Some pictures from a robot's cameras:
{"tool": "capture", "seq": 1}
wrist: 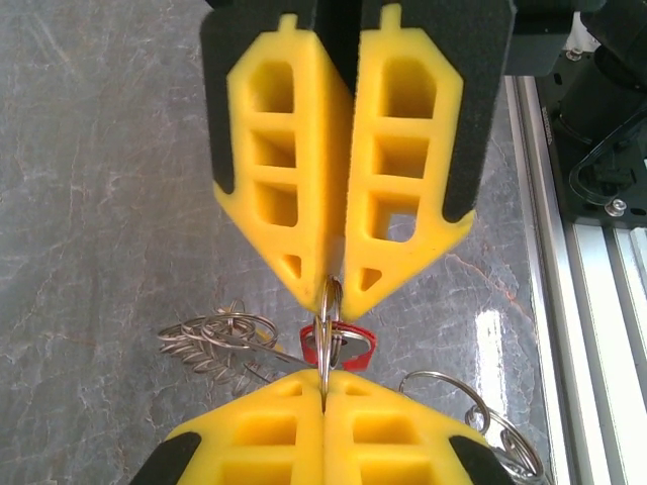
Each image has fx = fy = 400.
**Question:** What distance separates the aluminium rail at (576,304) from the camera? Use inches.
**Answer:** 10.8

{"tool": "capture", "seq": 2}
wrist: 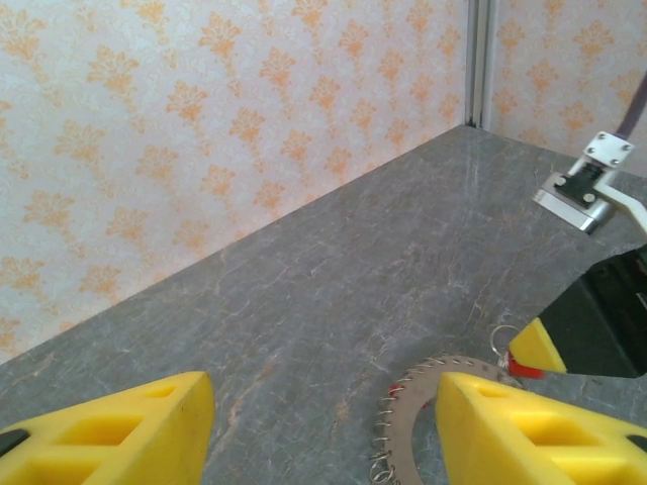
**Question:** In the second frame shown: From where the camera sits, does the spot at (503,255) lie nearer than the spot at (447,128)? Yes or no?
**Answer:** yes

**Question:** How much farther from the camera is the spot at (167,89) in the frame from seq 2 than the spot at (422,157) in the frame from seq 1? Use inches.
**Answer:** 17.1

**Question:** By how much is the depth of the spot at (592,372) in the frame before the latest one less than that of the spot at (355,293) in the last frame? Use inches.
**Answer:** 10.1

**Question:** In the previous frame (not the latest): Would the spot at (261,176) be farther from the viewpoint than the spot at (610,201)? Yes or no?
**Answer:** no

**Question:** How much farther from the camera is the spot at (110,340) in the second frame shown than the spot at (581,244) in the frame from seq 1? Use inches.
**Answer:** 9.1

